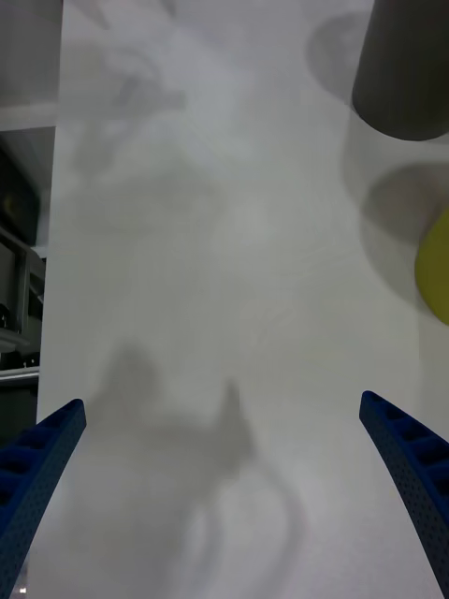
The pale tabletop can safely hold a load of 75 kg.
[request] Seen from the camera, which is farther off, the spot near 405,65 or the spot at 323,82?
[reply] the spot at 323,82
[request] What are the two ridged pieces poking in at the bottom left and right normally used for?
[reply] Gripping and picking up objects
[request] How far away does the spot near 435,270 sit from the point where this was shot?
[reply] ~38.2 centimeters
[request] Now find how far the spot near 405,65 is from the spot at 323,82.
[reply] ~14.9 centimeters
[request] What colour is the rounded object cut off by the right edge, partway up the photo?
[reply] Yellow
[request] Let me know whether the spot at 181,99 is farther from the camera than 20 centimeters.
[reply] yes
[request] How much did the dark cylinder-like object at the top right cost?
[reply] Can't tell from the photo
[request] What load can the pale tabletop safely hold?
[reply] 75 kg
